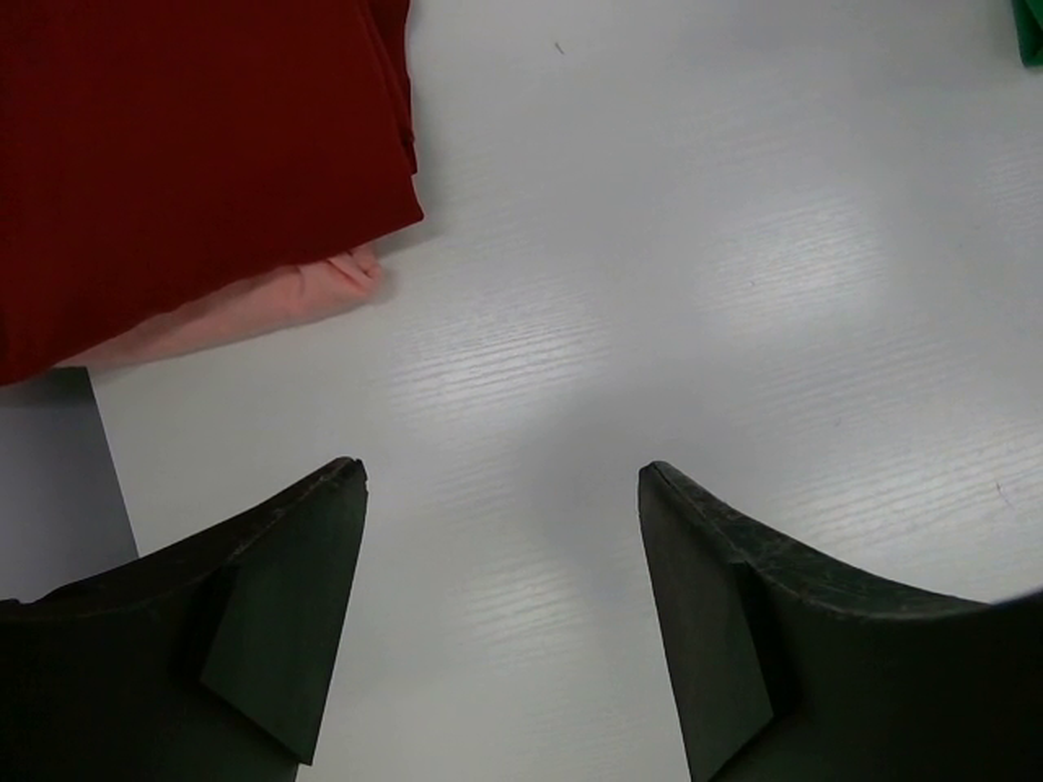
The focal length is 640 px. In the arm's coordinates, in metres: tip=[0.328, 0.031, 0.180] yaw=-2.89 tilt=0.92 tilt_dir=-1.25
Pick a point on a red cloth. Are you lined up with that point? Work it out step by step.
Red cloth: at (198, 145)
Where the gripper would land if lowered straight down: (544, 441)
Error right in the picture: about -0.138 m
Error up in the picture: about 0.124 m
Picture right, in the arm's axes = (cos(yaw), sin(yaw)) = (cos(-2.89), sin(-2.89)) = (-0.969, -0.249)
Picture up, in the arm's axes = (-sin(yaw), cos(yaw)) = (0.249, -0.969)
Move = error right * picture right + error up * picture up = -0.138 * (-0.969, -0.249) + 0.124 * (0.249, -0.969) = (0.165, -0.086) m
New position = tip + move = (0.328, 0.031) + (0.165, -0.086) = (0.493, -0.055) m
Distance to move = sqrt(0.165^2 + (-0.086)^2) = 0.186 m
Lined up (within 0.02 m)? 0.186 >= 0.02, so no
